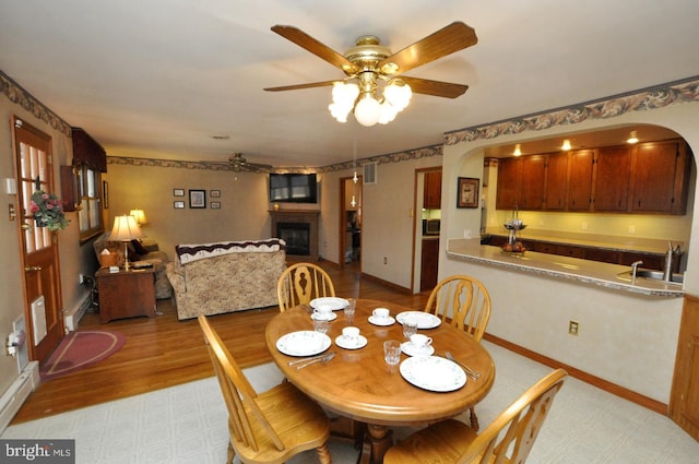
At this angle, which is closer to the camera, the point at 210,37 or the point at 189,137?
the point at 210,37

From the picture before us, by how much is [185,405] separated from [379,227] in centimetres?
404

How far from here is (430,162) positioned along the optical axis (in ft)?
14.8

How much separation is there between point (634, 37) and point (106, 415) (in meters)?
3.80

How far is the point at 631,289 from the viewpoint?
7.72ft

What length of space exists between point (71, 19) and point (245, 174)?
618 cm

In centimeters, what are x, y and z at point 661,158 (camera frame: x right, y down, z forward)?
(380, -89, 384)

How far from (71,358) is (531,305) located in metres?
4.29

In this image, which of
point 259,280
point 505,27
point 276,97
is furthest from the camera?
point 259,280

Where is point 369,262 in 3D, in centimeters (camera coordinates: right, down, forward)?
(38, 58, 595)

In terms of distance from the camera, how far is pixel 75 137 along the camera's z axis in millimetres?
3781

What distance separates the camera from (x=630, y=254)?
4020 mm

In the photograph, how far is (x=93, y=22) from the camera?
1501 mm

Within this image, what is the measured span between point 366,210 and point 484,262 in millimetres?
2862

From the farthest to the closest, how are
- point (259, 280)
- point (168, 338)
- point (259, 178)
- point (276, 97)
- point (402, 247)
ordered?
point (259, 178) > point (402, 247) > point (259, 280) > point (168, 338) > point (276, 97)

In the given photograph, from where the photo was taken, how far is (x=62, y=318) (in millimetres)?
3238

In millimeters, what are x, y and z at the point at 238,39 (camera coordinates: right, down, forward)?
(-575, -998, 1635)

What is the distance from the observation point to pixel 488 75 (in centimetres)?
206

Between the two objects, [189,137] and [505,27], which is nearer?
[505,27]

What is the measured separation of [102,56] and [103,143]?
3.80m

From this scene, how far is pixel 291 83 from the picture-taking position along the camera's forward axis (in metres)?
2.25

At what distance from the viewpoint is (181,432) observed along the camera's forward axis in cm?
199

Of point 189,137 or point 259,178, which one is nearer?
point 189,137
